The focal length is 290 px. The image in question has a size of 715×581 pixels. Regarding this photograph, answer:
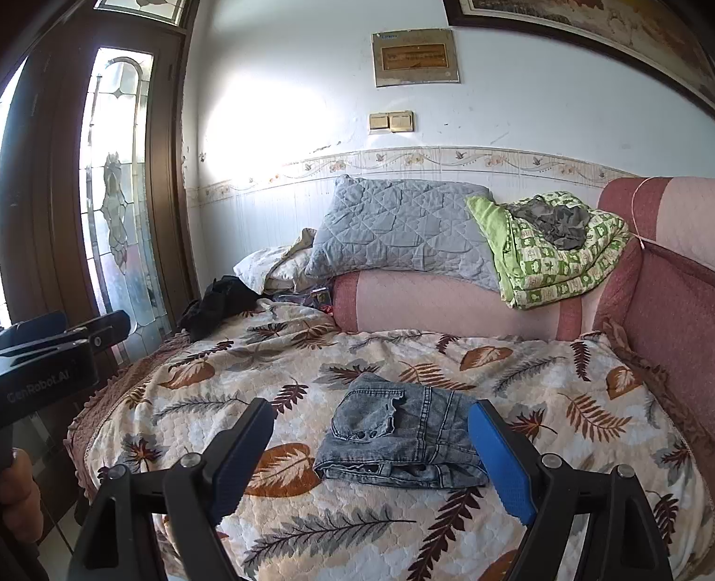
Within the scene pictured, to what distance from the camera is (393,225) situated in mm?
835

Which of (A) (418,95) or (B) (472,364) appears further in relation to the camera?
(A) (418,95)

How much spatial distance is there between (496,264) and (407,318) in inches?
11.77

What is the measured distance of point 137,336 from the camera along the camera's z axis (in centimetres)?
98.1

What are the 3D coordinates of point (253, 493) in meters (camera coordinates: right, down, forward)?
(-0.152, 0.280, 0.311)

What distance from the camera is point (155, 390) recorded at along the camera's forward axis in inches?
20.69

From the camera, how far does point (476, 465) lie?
1.013 ft

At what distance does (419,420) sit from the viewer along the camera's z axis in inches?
16.08

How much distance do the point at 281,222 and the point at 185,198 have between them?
0.560m

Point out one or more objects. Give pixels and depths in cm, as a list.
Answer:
- grey quilted pillow [401, 230]: 81.5 cm
- leaf-patterned bedspread [364, 545]: 23.9 cm
- pink bolster [457, 305]: 77.6 cm
- green patterned blanket [551, 254]: 60.4 cm

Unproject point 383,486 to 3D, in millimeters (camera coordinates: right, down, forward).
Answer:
(34, 268, 328)

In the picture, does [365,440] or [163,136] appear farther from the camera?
[163,136]

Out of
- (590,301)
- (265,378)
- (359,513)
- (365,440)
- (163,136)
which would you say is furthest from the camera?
(163,136)

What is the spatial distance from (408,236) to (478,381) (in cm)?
44.2

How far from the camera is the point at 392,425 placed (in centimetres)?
38.3

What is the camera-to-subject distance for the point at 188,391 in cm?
54.1

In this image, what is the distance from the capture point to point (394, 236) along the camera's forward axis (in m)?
0.812

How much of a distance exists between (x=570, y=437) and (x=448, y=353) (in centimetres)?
37.7
